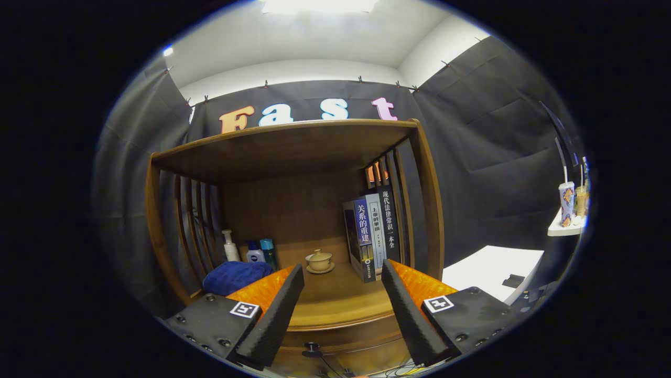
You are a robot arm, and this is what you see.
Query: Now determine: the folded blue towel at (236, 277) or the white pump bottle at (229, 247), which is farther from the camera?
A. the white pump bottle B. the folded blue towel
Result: A. the white pump bottle
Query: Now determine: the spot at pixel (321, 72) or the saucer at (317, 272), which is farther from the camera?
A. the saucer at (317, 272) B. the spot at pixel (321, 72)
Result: B. the spot at pixel (321, 72)
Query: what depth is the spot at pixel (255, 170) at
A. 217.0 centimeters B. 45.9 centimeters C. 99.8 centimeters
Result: B. 45.9 centimeters
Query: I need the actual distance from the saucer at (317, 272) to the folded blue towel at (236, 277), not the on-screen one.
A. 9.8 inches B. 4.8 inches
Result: A. 9.8 inches
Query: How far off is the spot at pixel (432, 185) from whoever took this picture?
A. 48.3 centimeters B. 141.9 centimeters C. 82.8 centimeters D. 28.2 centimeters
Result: D. 28.2 centimeters
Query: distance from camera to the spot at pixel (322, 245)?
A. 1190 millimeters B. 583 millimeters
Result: B. 583 millimeters
